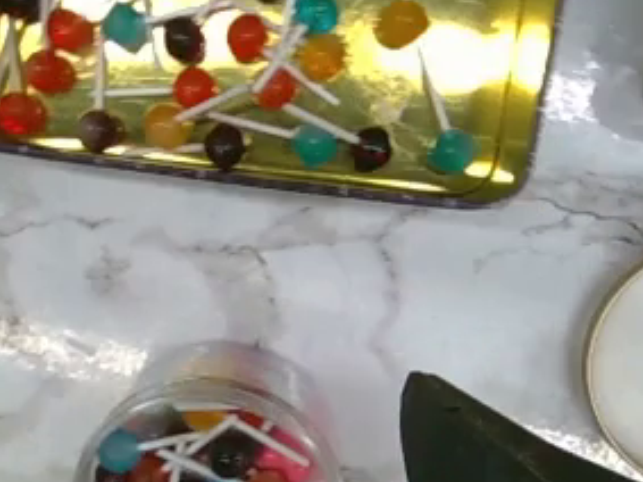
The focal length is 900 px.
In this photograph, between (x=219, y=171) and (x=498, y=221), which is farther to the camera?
(x=498, y=221)

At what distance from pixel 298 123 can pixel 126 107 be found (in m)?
0.057

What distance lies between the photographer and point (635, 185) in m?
0.309

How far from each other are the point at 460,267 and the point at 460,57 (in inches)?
2.69

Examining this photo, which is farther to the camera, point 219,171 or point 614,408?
point 614,408

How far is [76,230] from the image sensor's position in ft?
1.000

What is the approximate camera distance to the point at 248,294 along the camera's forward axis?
30.9cm

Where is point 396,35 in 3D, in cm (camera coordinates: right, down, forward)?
(2.3, -6.5, 29.2)

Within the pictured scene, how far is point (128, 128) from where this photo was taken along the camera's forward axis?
0.291 metres

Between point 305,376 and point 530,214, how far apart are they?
9.2cm

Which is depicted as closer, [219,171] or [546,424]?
[219,171]

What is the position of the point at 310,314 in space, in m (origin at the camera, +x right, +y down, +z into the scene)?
(-0.005, 0.026, 0.310)

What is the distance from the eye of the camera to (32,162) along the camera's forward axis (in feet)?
0.990

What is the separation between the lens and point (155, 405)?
0.882 feet

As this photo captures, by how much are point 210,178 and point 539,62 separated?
0.107 m

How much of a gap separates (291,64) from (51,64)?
78 millimetres

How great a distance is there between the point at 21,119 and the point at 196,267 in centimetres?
7.7

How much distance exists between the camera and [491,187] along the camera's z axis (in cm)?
29.2

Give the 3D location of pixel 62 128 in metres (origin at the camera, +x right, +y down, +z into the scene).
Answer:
(-0.087, -0.038, 0.292)

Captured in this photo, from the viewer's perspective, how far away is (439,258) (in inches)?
12.19

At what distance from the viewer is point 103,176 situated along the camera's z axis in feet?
0.994
